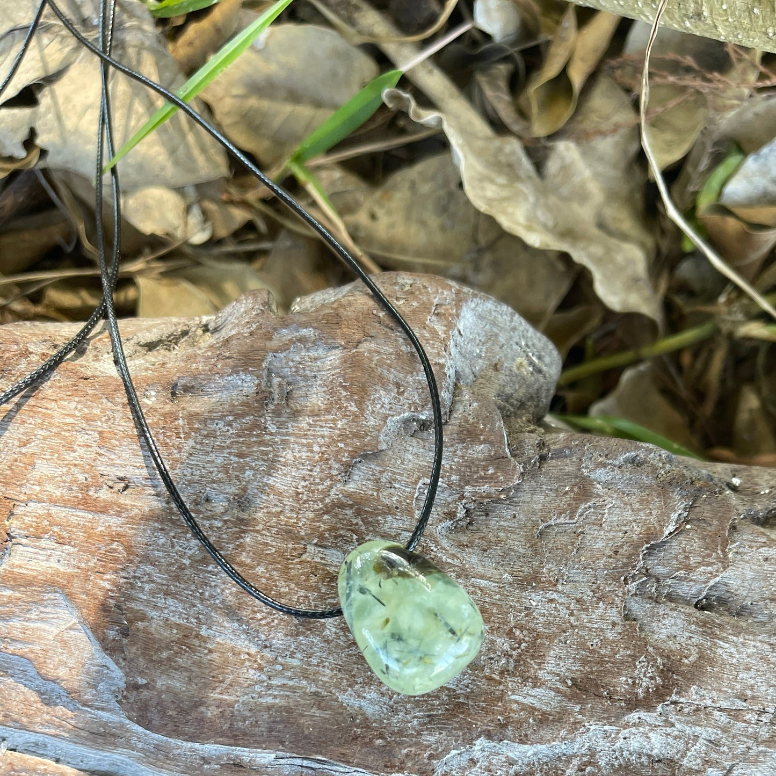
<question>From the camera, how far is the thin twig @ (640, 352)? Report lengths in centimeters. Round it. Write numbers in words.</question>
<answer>nineteen centimetres</answer>
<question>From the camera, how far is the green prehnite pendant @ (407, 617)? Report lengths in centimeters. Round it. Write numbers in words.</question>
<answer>thirteen centimetres</answer>
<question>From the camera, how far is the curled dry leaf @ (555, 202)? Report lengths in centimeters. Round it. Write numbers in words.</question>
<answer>seventeen centimetres</answer>
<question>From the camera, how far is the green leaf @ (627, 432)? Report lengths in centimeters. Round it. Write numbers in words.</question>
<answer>seventeen centimetres</answer>
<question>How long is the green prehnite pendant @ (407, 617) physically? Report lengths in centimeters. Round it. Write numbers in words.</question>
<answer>two centimetres</answer>
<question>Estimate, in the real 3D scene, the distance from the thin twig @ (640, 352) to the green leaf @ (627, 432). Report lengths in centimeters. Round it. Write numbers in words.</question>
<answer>two centimetres</answer>
